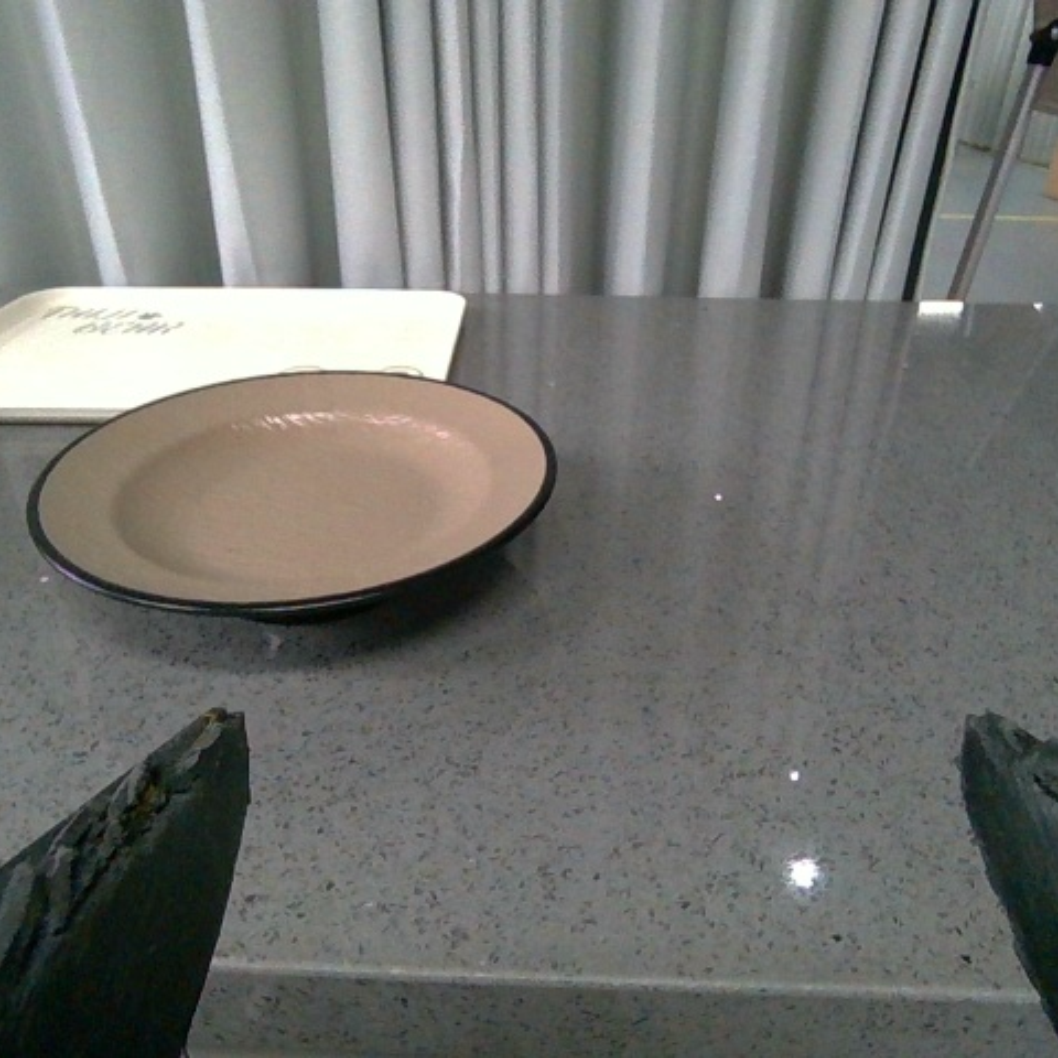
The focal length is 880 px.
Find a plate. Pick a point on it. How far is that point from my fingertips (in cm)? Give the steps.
Where the fingertips would meet: at (582, 737), depth ~ 10.0 cm
Plate: at (276, 497), depth ~ 42.0 cm
Ahead = object depth - fingertip depth = 42.0 - 10.0 = 32.0 cm
Right of the fingertips ~ -12.1 cm
Down from the fingertips ~ -4.3 cm
Straight-line distance = sqrt(ahead**2 + right**2 + down**2) = sqrt(32.0**2 + (-12.1)**2 + (-4.3)**2) = 34.5 cm
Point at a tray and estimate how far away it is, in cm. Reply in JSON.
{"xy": [69, 353], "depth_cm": 64.8}
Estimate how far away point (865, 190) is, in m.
0.748
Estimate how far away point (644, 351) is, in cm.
66.7
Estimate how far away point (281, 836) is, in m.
0.271
